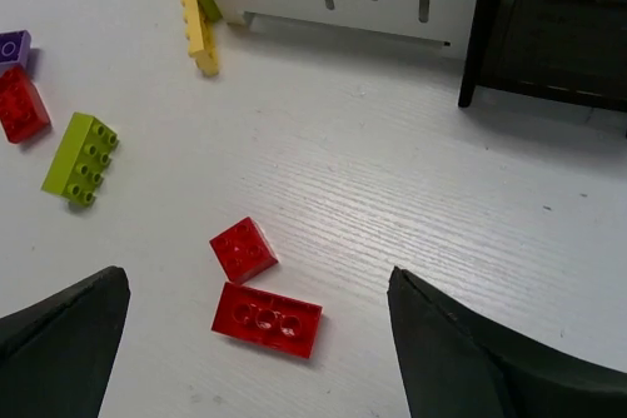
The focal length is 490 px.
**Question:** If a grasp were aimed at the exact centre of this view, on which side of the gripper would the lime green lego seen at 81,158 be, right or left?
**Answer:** Left

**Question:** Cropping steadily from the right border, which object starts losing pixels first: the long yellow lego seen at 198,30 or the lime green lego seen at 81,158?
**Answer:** The long yellow lego

